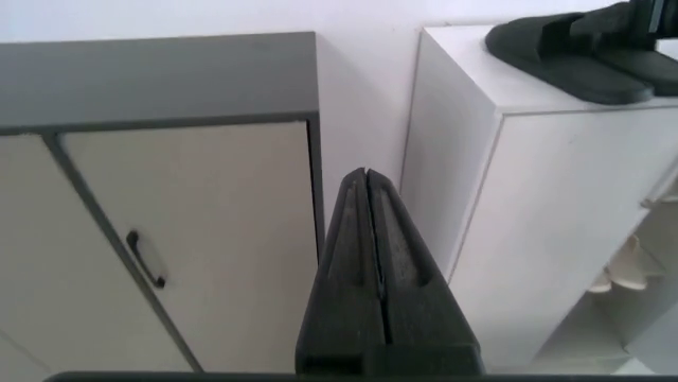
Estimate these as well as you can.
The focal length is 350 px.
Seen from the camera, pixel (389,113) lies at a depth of 51.6cm.
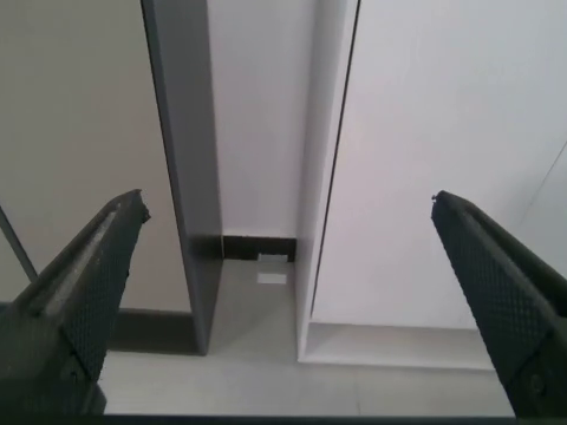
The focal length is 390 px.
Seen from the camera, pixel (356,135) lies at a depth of 35.4cm.
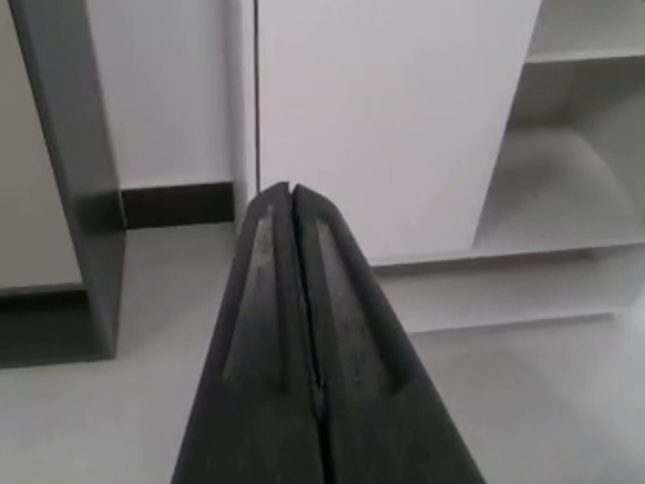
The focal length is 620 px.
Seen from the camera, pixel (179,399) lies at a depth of 56.6cm.
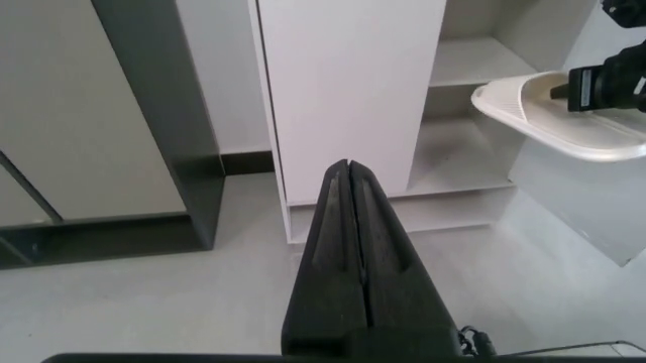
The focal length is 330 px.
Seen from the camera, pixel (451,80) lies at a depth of 44.0cm.
